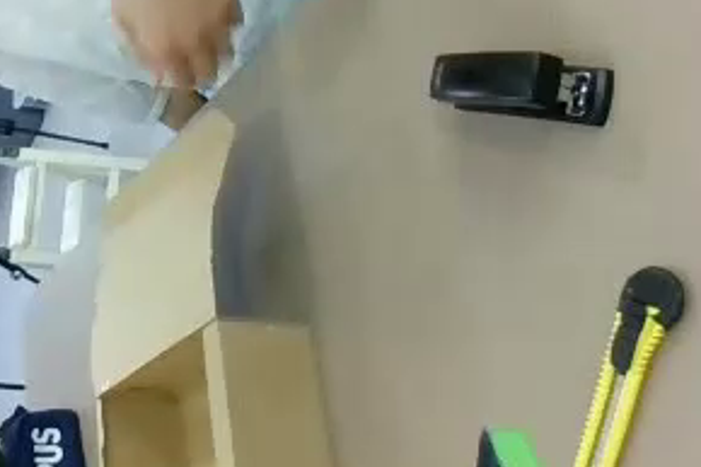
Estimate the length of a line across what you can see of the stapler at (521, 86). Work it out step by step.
Physical size ≈ 3.5 cm
Opposite edges: (518, 114), (526, 52)
Size in the image = √((526 − 518)² + (114 − 52)²) = 63 px
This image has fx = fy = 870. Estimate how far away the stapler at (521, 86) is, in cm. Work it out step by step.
Distance = focal length × physical size / size in the image = 870 × 3.5 / 63 = 48.3 cm
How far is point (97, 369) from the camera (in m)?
0.813
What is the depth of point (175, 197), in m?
0.766
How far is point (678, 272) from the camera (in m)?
0.399
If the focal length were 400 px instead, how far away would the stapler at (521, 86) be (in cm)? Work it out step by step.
Distance = focal length × physical size / size in the image = 400 × 3.5 / 63 = 22.2 cm
